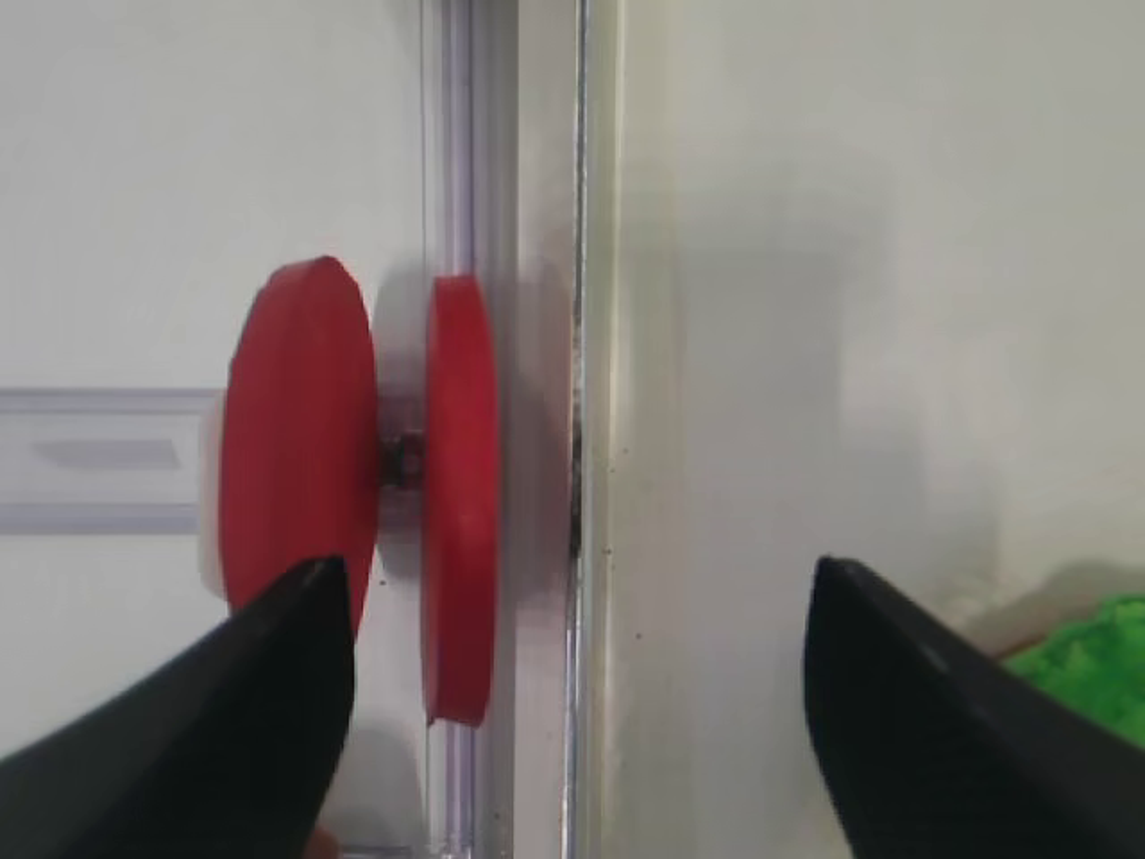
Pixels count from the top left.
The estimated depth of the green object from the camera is 0.197 m.
